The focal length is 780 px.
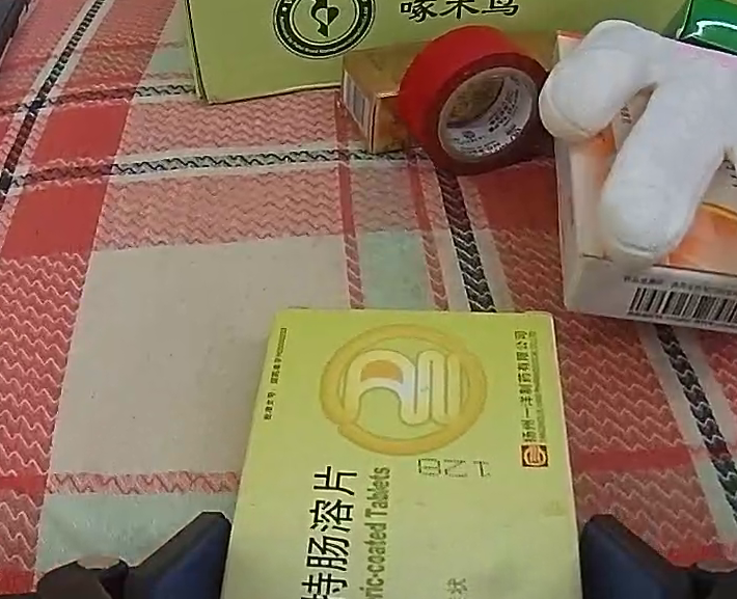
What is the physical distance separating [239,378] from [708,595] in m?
0.129

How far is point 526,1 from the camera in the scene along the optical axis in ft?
0.892

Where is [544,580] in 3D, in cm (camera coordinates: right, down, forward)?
(3.1, 4.9, 12.7)

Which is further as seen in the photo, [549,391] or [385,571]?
[549,391]

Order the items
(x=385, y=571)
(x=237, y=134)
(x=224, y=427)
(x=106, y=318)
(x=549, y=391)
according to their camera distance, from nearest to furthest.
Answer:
(x=385, y=571), (x=549, y=391), (x=224, y=427), (x=106, y=318), (x=237, y=134)

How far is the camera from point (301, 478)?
143 millimetres

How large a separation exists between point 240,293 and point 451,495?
9.6 cm

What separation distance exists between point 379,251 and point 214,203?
0.186 feet

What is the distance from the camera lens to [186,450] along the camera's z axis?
0.579 feet

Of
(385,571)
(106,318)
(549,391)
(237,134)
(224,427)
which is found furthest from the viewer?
(237,134)

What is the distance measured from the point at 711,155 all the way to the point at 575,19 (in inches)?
5.26

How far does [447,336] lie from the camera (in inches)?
6.52

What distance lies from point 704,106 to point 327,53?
143mm

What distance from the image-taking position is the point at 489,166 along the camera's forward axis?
247mm

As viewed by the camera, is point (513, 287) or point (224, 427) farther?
point (513, 287)

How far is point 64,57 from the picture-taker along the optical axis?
310mm

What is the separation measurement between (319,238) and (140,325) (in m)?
0.058

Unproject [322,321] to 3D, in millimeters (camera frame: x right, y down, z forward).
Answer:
(-10, 5, 170)

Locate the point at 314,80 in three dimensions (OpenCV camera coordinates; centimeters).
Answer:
(-2.1, -8.2, 27.9)

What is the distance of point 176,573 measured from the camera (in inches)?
4.54

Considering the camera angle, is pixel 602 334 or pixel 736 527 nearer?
pixel 736 527

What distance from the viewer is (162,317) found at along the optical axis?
0.677 ft

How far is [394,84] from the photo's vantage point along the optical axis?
0.243m
